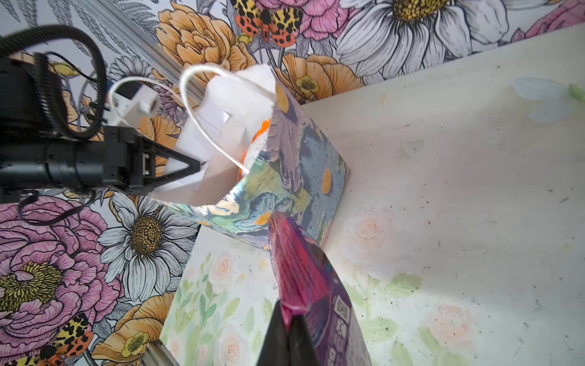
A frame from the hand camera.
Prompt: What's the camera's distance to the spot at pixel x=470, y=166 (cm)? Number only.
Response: 30.3

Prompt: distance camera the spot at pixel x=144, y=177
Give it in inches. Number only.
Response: 10.5

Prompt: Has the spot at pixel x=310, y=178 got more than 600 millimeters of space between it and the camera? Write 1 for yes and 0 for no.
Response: 0

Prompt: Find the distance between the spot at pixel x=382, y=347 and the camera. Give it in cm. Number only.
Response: 28.4

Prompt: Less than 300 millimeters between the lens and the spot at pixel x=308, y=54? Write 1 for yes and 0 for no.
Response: 0

